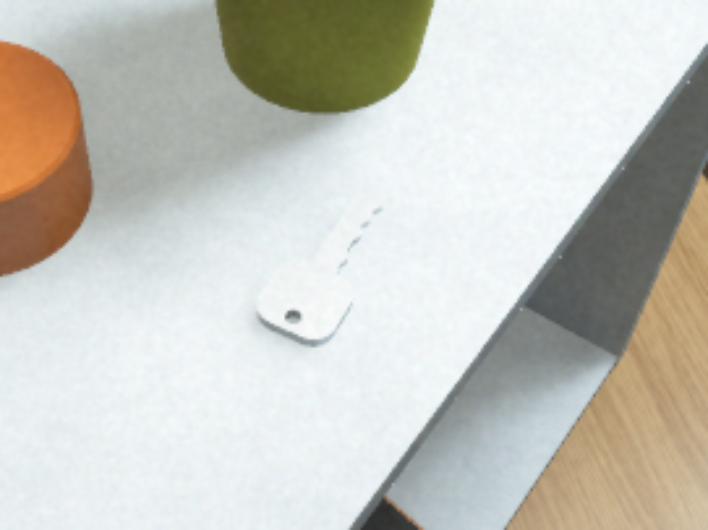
Query: I want to know how far the key located at 317,283 is from the camera. Give it in mm.
Result: 309 millimeters.
Query: I'm trying to tell which is farther from the camera, the spot at 445,426 or the spot at 542,129.
Result: The spot at 445,426.
Query: Please tell me the depth of the spot at 262,392 as seen from the camera. Give it in mm.
Result: 294 millimeters.
Query: what is distance of the spot at 64,97 to the camera
Give it in mm.
Result: 305 millimeters.
Query: Looking at this photo, would you say the spot at 92,95 is nearer to the camera than the spot at 482,447? Answer yes or no.
Result: Yes.
Query: Would you say the spot at 406,502 lies more than 300 millimeters from where the camera is? Answer yes or no.
Result: Yes.
